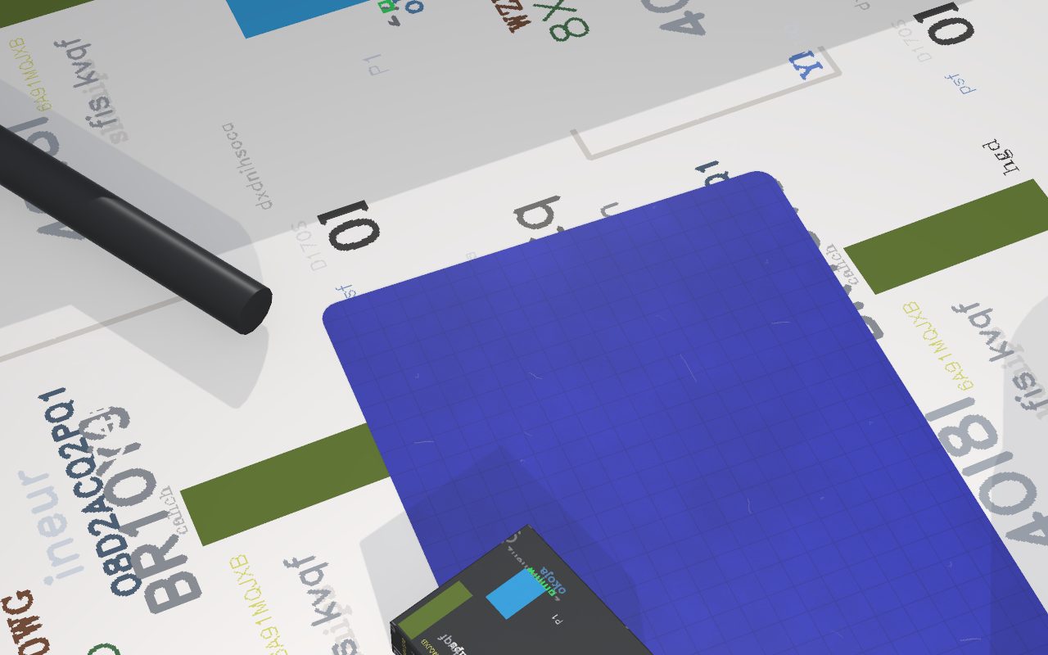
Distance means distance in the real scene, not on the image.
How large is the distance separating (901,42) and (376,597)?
0.420 metres

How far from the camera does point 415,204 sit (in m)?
1.011

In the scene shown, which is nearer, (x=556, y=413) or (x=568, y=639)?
(x=568, y=639)

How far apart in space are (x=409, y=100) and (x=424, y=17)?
0.193ft

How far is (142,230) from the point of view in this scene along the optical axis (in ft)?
3.172

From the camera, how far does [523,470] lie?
922 mm

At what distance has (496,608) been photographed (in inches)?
33.44

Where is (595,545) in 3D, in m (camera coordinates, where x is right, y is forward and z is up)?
(0.031, 0.899, -0.095)

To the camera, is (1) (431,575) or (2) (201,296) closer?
(1) (431,575)

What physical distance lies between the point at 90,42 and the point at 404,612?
1.276 ft

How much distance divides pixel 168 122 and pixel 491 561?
0.315 m

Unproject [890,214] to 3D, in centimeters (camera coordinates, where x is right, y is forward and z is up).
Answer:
(17.9, 101.2, 5.5)

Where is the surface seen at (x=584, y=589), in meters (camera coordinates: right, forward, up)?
(0.025, 0.855, -0.108)

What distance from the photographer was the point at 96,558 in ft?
2.928

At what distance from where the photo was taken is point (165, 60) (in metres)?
1.065

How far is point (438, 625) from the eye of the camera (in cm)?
84.5

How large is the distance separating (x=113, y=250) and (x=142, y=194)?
1.92 inches

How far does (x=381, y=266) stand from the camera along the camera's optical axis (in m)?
0.988

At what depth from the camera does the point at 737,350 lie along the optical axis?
962 millimetres

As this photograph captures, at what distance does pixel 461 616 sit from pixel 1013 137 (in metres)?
0.397
